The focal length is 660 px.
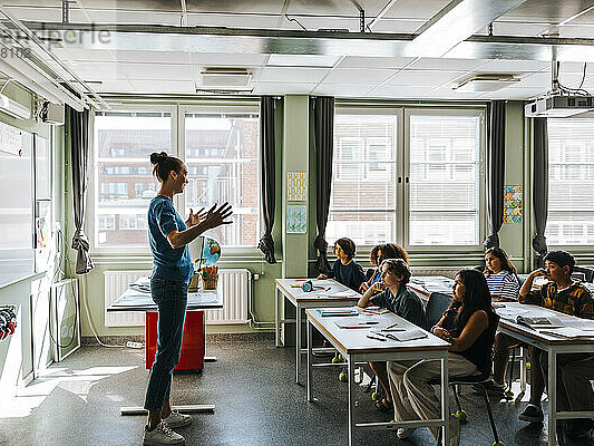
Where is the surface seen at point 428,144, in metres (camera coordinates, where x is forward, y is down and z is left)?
(7.75, -0.92, -1.54)

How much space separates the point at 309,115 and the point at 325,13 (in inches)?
120

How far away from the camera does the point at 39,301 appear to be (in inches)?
230

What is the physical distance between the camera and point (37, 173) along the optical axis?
5.81 m

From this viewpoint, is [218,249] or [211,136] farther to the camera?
[211,136]

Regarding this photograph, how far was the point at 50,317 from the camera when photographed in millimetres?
6233

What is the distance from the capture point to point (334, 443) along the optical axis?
417 centimetres

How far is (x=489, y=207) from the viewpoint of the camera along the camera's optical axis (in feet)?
25.1

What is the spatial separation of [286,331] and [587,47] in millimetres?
4110

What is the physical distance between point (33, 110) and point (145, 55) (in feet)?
4.14

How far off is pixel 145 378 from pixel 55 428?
4.40 feet

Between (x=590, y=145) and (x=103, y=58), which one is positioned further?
(x=590, y=145)

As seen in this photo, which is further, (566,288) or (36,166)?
(36,166)

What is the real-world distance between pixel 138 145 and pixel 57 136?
932 mm

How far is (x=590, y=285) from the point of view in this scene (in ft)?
19.9

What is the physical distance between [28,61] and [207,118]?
3484mm

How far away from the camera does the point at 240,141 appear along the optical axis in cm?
748

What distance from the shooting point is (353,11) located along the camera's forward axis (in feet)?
13.8

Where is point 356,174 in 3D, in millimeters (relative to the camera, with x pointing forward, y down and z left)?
(7633, -560, -682)

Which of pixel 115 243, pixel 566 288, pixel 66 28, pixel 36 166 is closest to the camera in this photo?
pixel 66 28

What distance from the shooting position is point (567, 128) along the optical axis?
7961 mm

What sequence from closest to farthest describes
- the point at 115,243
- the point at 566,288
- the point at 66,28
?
the point at 66,28 < the point at 566,288 < the point at 115,243

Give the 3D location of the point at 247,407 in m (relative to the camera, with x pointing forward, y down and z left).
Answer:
(4.94, 1.38, 0.37)
